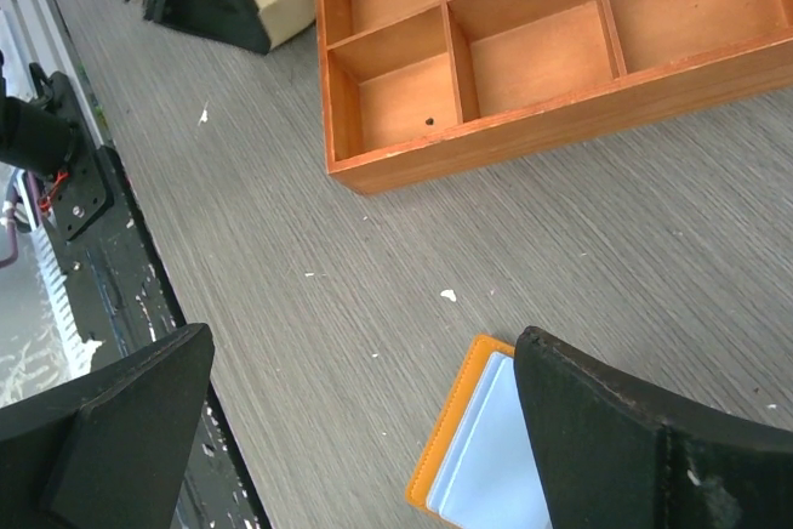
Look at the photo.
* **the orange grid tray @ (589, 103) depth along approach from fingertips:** 15.7 centimeters
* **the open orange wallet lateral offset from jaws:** Right 5.3 centimeters
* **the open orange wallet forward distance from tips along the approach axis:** 3.1 centimeters
